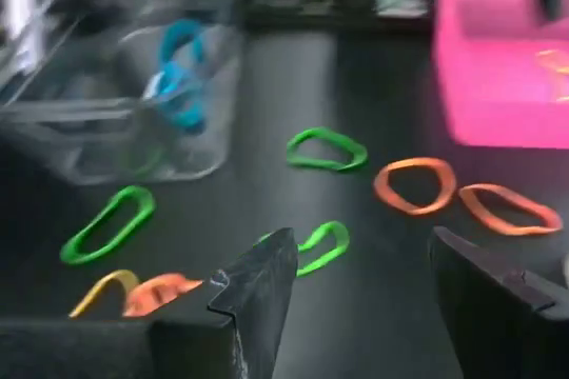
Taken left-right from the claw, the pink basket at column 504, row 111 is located 13 centimeters right.
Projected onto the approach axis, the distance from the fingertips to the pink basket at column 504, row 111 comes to 19 centimeters.
